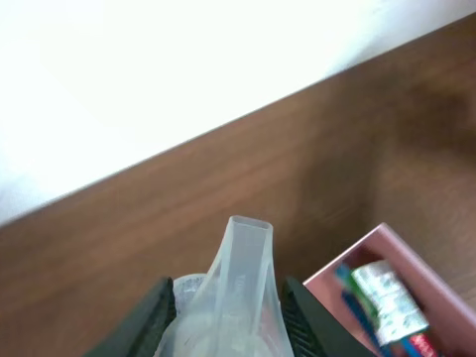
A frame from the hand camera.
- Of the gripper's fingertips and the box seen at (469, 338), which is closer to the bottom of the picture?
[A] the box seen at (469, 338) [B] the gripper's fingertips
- [A] the box seen at (469, 338)
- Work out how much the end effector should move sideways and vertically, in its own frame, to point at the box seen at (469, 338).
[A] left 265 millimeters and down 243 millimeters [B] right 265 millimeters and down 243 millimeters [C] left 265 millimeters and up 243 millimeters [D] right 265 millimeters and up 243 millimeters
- [B] right 265 millimeters and down 243 millimeters
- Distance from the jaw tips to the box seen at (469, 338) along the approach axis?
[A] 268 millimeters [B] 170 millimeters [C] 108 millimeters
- [B] 170 millimeters
